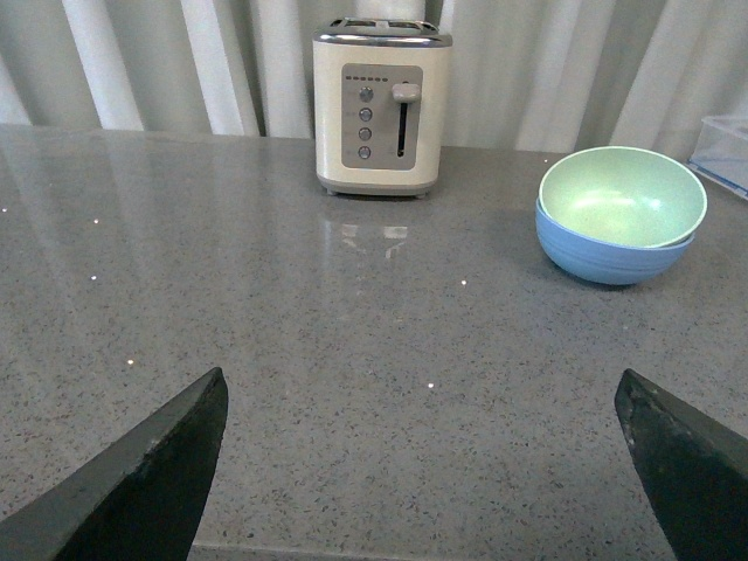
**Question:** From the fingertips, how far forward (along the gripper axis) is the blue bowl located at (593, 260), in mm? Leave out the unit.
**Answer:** 268

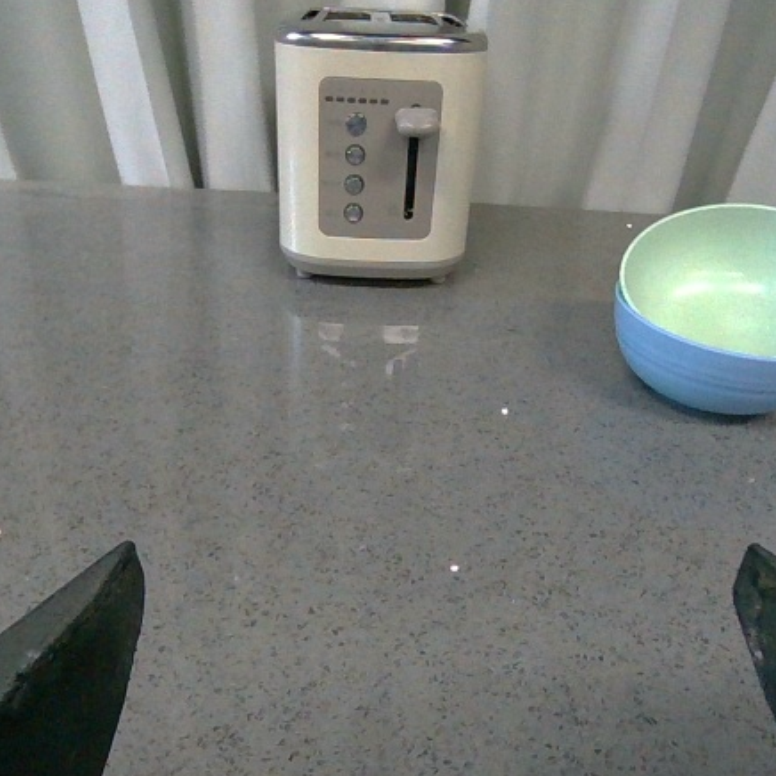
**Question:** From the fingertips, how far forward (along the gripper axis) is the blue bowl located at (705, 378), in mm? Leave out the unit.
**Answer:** 267

